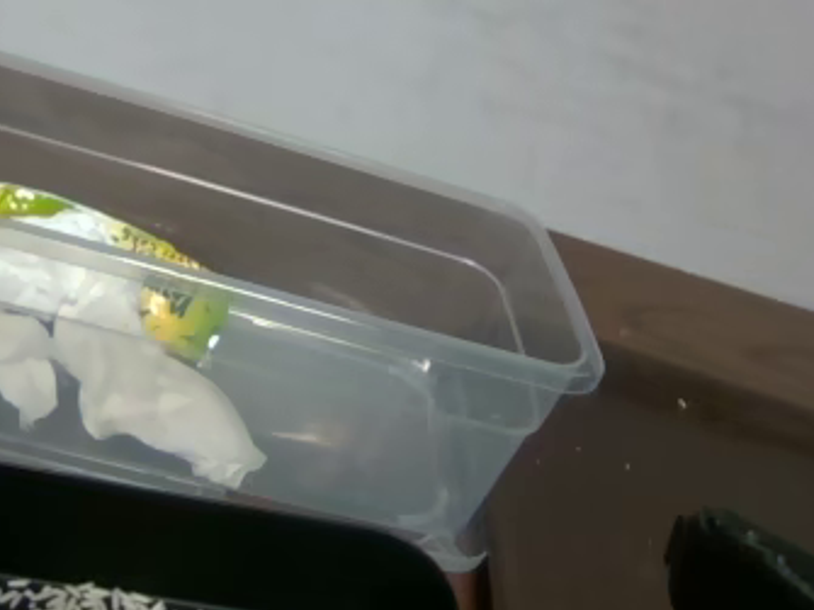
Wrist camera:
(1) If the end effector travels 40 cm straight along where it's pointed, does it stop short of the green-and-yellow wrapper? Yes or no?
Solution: no
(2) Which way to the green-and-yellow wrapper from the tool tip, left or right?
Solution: left
